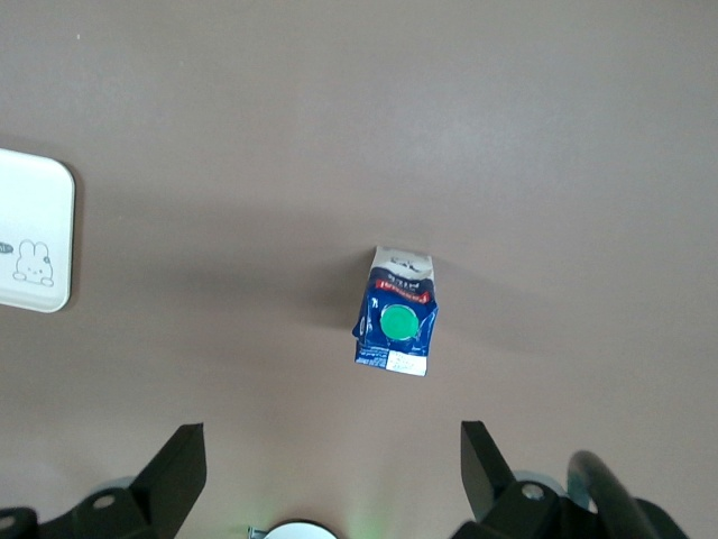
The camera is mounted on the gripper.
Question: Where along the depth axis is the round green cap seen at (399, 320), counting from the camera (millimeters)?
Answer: 400

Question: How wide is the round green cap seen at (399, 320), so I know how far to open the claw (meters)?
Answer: 0.034

